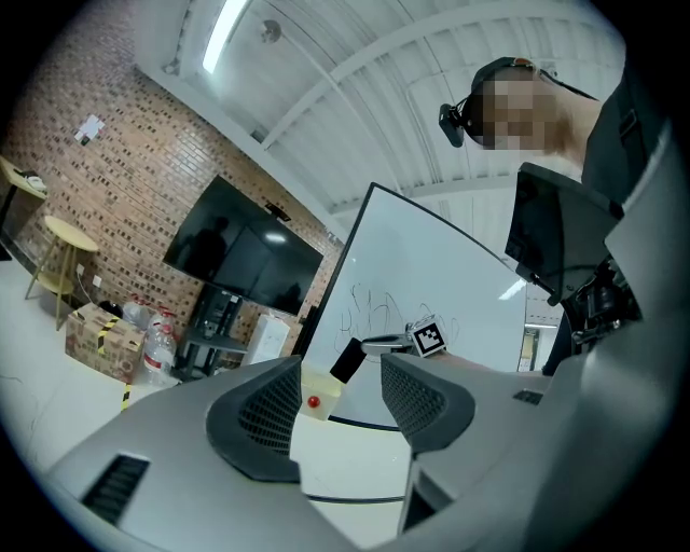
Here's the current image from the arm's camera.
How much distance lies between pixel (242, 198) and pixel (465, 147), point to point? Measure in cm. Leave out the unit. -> 207.1
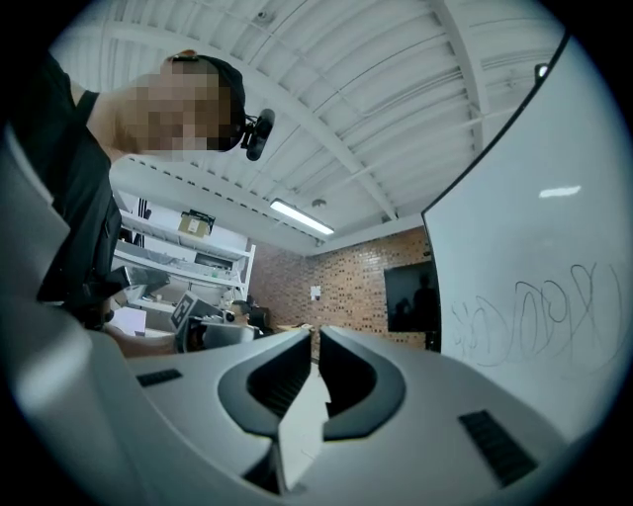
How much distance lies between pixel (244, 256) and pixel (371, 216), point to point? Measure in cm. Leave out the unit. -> 241.3
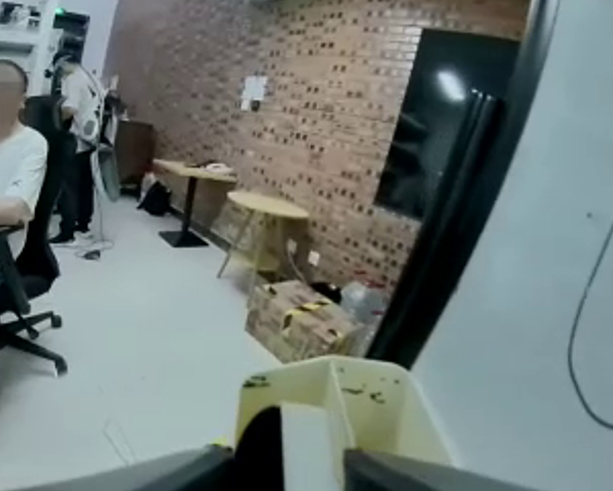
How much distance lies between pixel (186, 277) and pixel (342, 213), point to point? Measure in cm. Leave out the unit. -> 131.3
